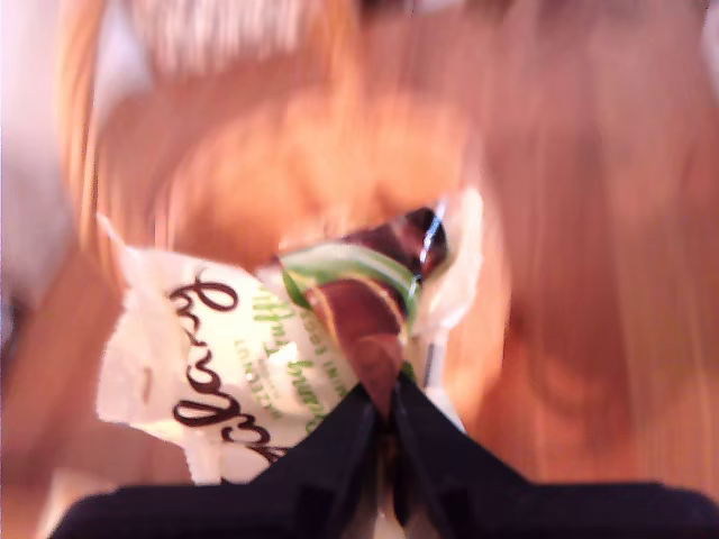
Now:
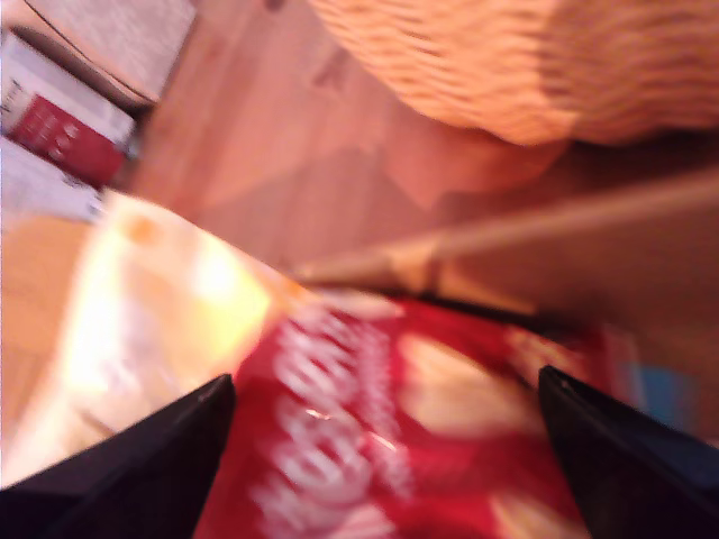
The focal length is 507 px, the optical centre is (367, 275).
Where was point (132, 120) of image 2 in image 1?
[10, 324]
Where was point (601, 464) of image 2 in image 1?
on the gripper
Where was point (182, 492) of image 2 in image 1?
on the gripper
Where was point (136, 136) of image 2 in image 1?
[13, 338]
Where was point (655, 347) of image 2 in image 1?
out of view
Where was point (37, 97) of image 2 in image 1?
out of view
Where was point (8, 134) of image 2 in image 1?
out of view
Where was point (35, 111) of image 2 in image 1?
out of view
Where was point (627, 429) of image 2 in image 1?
on the gripper
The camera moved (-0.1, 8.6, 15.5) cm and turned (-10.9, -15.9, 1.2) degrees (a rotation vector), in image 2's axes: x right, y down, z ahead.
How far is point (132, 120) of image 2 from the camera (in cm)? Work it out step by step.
Match in image 1: (10, 324)
Lens distortion: small
Corrected for the turn = (10, 324) rotated by (10.9, 15.9, -1.2) degrees = (190, 232)
Disparity in y = 232 - 120 = 112 px
Pixels from centre = 232 - 275 = -43 px
Depth = (focal length * move down - pixels from centre * move ahead) / disparity = (507 * 8.6 - (-43) * 15.5) / 112 = (4360.2 - (-666.5)) / 112 = 5026.7 / 112 = 44.9 cm
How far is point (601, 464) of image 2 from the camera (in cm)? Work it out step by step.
Match in image 1: it moves with the camera, so can't triangulate
Depth by eye: about 10.3 cm
